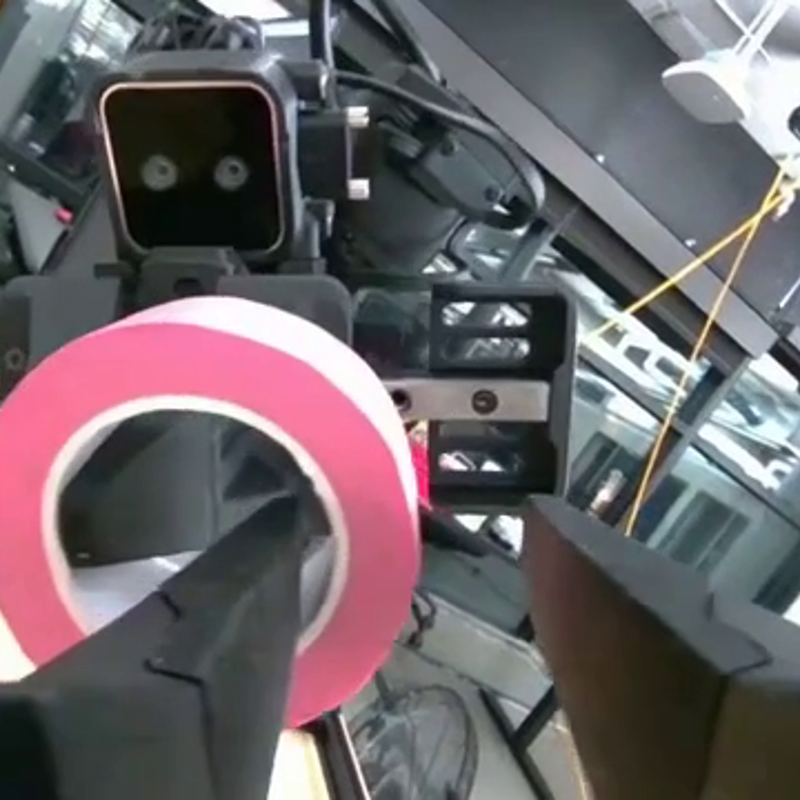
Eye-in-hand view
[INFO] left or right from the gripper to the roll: Left
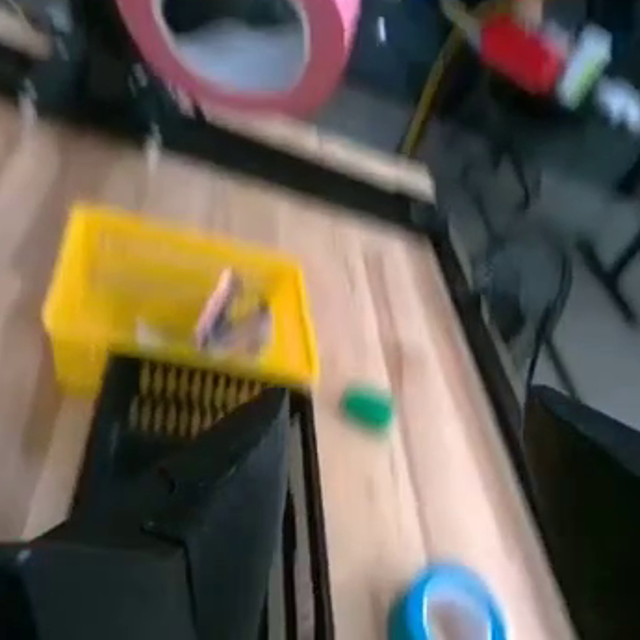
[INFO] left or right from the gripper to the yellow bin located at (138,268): Left
